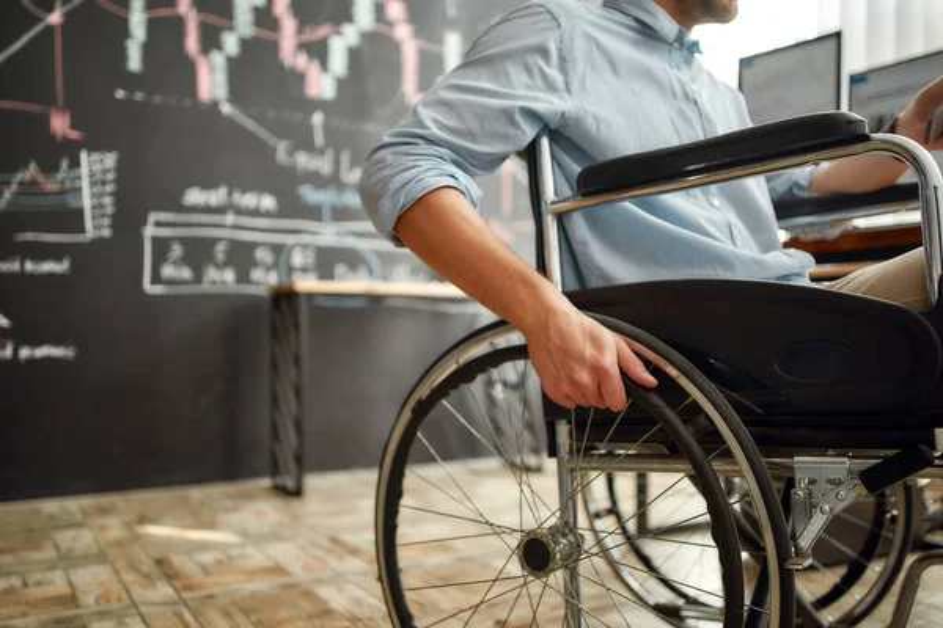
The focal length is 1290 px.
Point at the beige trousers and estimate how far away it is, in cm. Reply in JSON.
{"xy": [891, 280], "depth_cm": 173.9}
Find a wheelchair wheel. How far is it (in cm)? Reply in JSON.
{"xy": [819, 586], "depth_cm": 253.9}
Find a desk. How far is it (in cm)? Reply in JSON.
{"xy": [351, 366], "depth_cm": 427.5}
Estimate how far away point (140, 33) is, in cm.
387.4
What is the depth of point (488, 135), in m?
1.867
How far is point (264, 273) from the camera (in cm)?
410.0
